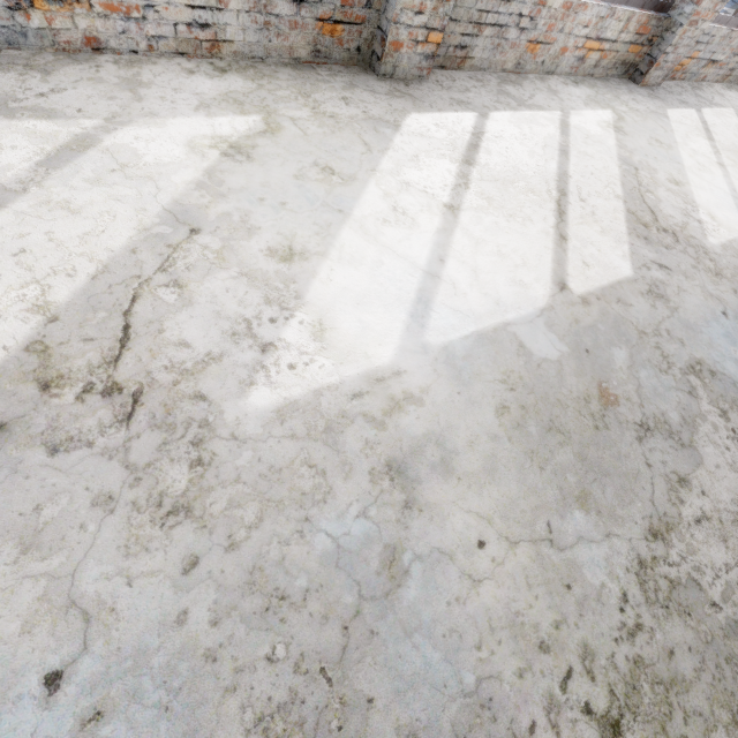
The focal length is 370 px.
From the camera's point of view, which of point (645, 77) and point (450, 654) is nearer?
point (450, 654)

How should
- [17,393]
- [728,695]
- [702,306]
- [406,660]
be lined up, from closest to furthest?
[406,660]
[17,393]
[728,695]
[702,306]

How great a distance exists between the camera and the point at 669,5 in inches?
189

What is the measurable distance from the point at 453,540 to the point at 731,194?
17.9ft

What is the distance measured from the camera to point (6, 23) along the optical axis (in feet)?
7.55

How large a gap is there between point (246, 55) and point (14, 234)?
2395 millimetres

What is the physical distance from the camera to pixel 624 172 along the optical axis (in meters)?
3.84

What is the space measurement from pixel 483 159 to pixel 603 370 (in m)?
2.11

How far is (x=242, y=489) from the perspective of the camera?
58.4 inches

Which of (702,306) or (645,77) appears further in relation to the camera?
(645,77)

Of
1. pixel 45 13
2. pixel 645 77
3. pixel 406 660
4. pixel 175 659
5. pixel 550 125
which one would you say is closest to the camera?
pixel 175 659

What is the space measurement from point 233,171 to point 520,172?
96.7 inches

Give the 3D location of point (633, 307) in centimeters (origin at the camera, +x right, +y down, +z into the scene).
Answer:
(197, -46, 274)

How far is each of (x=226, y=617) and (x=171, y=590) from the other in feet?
0.69

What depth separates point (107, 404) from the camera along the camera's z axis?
1512 millimetres

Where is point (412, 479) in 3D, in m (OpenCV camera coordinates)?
(0.20, 0.50, 1.68)

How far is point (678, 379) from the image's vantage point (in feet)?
8.11

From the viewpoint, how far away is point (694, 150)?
4.68 meters

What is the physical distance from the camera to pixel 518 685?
54.9 inches

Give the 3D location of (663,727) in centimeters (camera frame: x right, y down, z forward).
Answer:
(116, 141, 145)

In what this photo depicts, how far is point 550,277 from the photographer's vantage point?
8.74 ft

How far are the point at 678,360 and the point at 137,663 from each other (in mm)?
3360

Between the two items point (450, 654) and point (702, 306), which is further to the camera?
point (702, 306)
